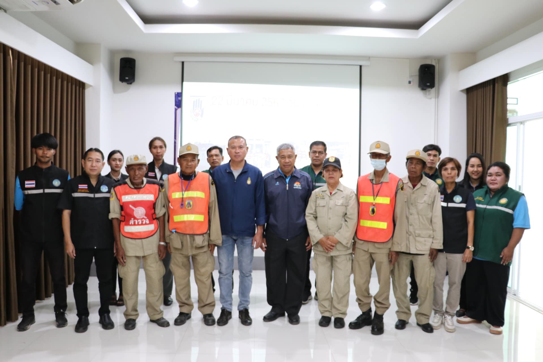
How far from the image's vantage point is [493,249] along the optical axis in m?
3.30

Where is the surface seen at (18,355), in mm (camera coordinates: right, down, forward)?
(-1843, 1270, 2820)

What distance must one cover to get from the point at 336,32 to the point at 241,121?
1.87m

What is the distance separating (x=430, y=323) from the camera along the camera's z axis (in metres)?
3.38

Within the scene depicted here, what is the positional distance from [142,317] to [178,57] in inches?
146

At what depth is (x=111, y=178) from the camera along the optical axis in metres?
3.90

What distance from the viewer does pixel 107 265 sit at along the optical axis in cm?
330

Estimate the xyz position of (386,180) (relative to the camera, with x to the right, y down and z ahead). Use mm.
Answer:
(967, -6, 3254)

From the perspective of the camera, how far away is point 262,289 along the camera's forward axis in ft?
15.0

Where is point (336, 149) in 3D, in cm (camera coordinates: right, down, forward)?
(99, -48, 587)

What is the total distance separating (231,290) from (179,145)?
9.63 feet

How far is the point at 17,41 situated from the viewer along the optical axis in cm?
361

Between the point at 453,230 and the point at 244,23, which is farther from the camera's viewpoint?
the point at 244,23

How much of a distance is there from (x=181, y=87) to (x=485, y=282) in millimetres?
4598

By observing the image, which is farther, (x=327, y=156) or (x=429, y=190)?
(x=327, y=156)

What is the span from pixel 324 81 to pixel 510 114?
249cm

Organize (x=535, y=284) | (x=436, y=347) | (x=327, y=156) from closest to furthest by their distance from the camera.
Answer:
(x=436, y=347) → (x=535, y=284) → (x=327, y=156)

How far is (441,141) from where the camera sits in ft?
18.8

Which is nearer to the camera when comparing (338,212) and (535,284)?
(338,212)

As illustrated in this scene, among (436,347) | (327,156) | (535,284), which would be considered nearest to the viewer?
(436,347)

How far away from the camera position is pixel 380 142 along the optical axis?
3.27 m

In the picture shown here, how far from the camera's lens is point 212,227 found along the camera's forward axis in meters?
3.28

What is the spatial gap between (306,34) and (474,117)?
255 cm
